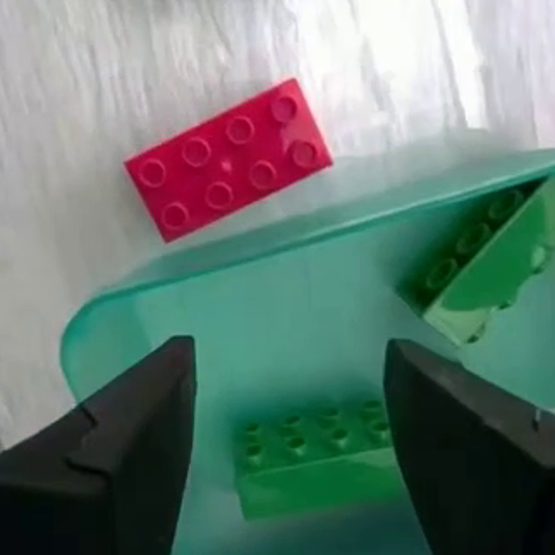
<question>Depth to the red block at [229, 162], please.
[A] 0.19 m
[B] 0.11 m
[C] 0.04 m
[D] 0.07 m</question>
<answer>A</answer>
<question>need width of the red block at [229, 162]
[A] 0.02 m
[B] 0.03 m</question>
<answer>B</answer>
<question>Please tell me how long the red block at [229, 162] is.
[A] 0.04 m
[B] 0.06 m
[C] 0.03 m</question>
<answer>B</answer>
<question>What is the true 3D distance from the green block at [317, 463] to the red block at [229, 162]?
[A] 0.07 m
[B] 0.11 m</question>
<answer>B</answer>
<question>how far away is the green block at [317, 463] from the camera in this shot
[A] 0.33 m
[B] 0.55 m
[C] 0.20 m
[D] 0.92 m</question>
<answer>C</answer>
